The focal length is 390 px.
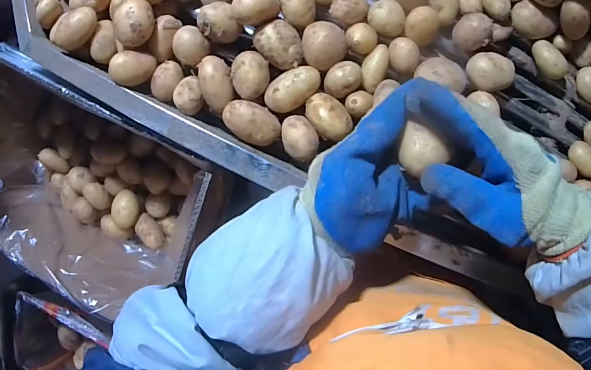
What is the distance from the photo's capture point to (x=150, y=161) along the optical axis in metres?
0.629

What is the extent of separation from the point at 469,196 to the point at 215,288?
0.198 m

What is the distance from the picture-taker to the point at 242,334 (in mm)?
279

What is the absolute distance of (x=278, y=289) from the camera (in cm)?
27.4

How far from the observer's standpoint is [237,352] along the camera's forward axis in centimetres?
29.4

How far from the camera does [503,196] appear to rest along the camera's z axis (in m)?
0.252

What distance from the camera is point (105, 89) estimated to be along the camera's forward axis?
0.378m

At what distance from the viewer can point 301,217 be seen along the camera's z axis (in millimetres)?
284

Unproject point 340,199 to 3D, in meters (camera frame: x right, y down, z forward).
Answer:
(0.032, 0.011, 0.281)

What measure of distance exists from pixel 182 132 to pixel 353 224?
0.197 meters

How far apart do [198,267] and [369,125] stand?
6.87 inches

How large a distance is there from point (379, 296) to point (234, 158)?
193mm

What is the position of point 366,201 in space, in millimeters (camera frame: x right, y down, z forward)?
(53, 12, 285)

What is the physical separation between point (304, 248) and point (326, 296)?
0.163ft

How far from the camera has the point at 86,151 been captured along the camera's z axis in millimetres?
624

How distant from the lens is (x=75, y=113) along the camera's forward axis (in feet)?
1.978

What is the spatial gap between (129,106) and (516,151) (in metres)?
0.366

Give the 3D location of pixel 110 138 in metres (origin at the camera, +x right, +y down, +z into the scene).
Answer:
(-0.319, -0.070, 0.608)
